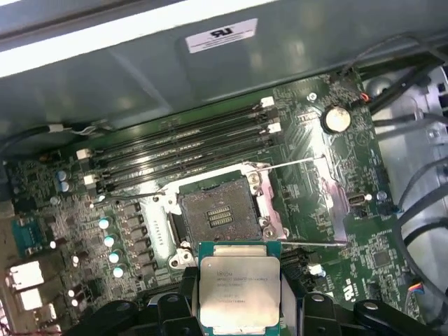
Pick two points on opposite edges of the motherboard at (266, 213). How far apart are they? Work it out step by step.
Physical size ≈ 28.3 cm
Endpoints: (61, 259), (388, 186)
Size in pixels = √((388 − 61)² + (259 − 186)²) = 335 px
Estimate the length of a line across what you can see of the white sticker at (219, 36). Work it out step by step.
Physical size ≈ 3.0 cm
Endpoints: (188, 45), (256, 26)
Size in pixels = √((256 − 188)² + (45 − 26)²) = 71 px
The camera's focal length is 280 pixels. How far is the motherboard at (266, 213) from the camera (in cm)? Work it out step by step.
Distance from the camera = focal length × physical size ÷ size in pixels = 280 × 28.3 ÷ 335 = 23.7 cm
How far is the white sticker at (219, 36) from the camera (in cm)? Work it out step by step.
Distance from the camera = focal length × physical size ÷ size in pixels = 280 × 3.0 ÷ 71 = 11.8 cm
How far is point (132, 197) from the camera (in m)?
0.231
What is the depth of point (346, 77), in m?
0.229
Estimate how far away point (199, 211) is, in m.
0.227
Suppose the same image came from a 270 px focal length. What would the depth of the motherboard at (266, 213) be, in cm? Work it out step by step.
Distance from the camera = focal length × physical size ÷ size in pixels = 270 × 28.3 ÷ 335 = 22.8 cm
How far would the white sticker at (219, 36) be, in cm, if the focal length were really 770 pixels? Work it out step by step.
Distance from the camera = focal length × physical size ÷ size in pixels = 770 × 3.0 ÷ 71 = 32.5 cm
